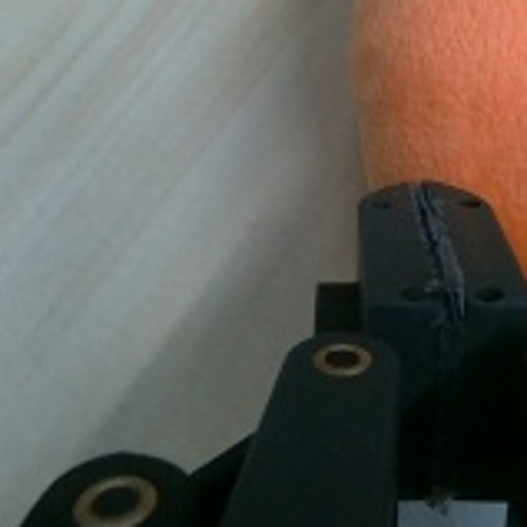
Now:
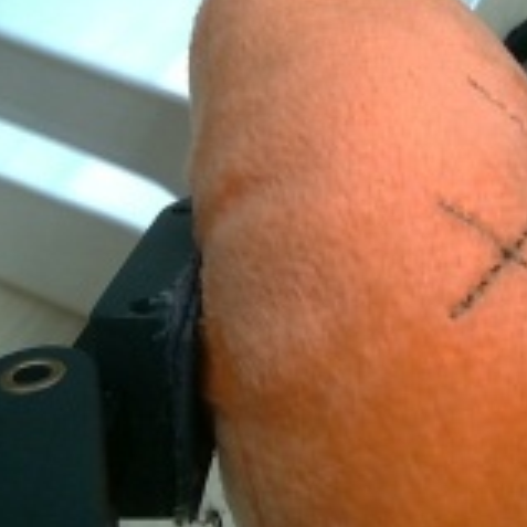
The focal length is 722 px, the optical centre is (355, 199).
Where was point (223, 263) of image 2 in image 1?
moved
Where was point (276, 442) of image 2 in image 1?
moved
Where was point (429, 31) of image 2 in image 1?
moved
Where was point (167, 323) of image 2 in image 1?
on the gripper
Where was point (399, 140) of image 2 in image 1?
moved
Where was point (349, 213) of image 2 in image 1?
moved
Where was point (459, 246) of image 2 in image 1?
moved
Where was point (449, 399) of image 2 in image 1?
moved
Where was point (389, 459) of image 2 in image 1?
moved
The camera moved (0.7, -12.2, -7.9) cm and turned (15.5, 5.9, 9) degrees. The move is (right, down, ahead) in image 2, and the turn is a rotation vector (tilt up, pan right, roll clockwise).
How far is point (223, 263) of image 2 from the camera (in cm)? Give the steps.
Same point in image 1: it moved, so can't triangulate
Estimated depth ~ 7.8 cm
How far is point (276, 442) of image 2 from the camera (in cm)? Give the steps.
Same point in image 1: it moved, so can't triangulate
Estimated depth ~ 7.0 cm
